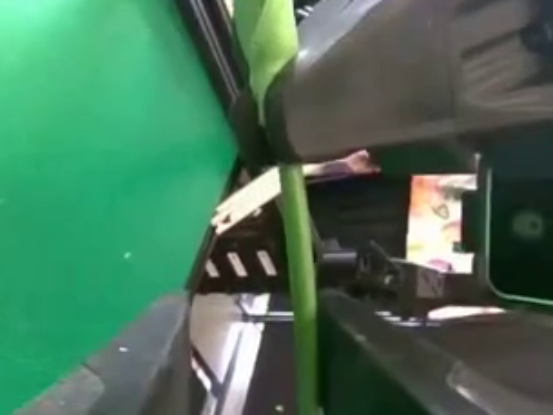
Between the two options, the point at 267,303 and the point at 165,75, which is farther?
the point at 267,303

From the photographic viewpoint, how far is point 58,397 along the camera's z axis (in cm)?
6.4

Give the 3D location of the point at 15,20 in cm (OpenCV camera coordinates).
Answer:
(-16.6, -11.9, 35.5)

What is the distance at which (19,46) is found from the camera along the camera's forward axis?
14.04 inches

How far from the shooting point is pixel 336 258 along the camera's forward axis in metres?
0.809

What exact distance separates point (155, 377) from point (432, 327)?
8.016 feet

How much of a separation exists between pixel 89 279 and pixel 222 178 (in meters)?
0.241

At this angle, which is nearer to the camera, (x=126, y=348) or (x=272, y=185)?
(x=126, y=348)

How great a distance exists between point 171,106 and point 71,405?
1.602ft

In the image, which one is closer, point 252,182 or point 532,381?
point 252,182

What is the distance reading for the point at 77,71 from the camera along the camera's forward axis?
409 mm

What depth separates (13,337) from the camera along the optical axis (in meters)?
0.332

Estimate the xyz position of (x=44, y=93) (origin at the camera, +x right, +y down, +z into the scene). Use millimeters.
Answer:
(-154, -76, 375)

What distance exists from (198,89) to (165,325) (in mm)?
518

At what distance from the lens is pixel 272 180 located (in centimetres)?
64.2

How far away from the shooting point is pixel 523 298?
0.576 ft

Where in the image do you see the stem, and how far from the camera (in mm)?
(303, 359), 104 mm

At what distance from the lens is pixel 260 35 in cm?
9.8
